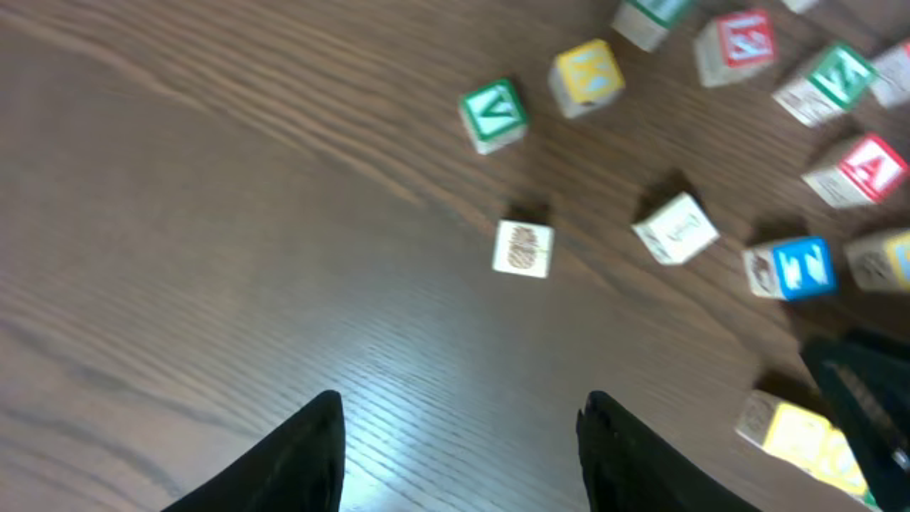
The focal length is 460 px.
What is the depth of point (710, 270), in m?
0.293
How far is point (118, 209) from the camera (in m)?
0.311
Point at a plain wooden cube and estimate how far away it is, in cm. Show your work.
Pixel: (522, 251)
Edges: (495, 244), (550, 253)
Apparent size = sqrt((550 - 495)^2 + (253 - 244)^2) = 56 px
Actual size ≈ 3.2 cm
Distance = focal length * actual size / apparent size = 460 * 3.2 / 56 = 26.3 cm
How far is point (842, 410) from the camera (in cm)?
21.8
